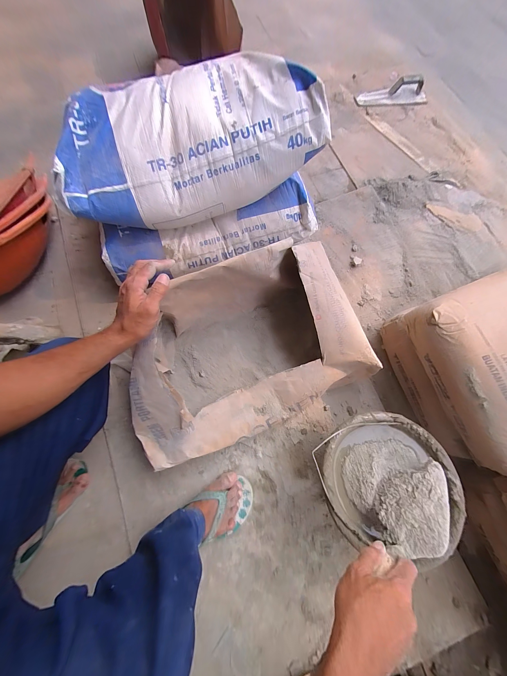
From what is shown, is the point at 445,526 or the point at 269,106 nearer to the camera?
the point at 445,526

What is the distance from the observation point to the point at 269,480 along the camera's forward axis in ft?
1.944

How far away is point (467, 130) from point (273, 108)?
939 millimetres

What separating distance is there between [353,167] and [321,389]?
81.2cm

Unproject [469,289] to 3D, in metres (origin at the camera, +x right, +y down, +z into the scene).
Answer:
(0.428, -0.096, 0.476)

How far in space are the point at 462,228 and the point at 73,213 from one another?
111.3 cm

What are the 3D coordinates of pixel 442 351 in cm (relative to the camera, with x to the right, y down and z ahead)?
(36.7, 2.7, 46.9)

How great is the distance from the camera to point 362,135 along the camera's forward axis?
2.965 feet

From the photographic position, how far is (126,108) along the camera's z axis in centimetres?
49.2

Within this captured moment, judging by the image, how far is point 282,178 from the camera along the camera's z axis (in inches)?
22.15

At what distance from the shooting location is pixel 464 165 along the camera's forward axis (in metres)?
0.862

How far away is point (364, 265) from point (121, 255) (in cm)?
70.1

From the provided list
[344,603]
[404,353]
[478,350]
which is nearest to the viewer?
[344,603]

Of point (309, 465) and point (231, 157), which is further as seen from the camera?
point (309, 465)

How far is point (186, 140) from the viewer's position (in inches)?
19.34

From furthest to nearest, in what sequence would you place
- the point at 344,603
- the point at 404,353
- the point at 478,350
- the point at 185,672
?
the point at 404,353 > the point at 478,350 > the point at 344,603 > the point at 185,672

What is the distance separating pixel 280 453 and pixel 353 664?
1.187ft

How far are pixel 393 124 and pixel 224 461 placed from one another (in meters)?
1.298

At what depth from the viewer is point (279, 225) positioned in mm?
648

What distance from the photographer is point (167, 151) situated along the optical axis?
0.499 metres

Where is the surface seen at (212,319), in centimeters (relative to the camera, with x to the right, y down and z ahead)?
(-11.4, -5.2, 67.7)

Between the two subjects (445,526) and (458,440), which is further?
(458,440)

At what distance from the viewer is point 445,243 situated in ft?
2.574
